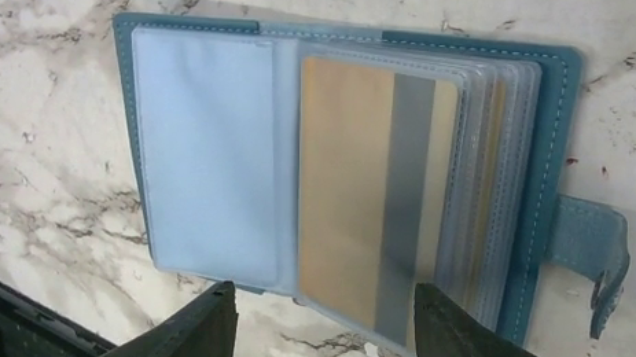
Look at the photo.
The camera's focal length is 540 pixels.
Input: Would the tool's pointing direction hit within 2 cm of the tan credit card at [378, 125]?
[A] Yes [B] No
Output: [B] No
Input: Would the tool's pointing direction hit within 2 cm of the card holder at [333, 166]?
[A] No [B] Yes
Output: [B] Yes
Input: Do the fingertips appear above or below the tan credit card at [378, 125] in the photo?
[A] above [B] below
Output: [B] below
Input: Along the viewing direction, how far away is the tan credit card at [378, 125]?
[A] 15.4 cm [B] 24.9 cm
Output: [A] 15.4 cm
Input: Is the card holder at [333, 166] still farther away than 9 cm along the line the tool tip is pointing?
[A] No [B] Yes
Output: [A] No
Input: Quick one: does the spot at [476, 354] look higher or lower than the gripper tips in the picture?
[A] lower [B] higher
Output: [A] lower
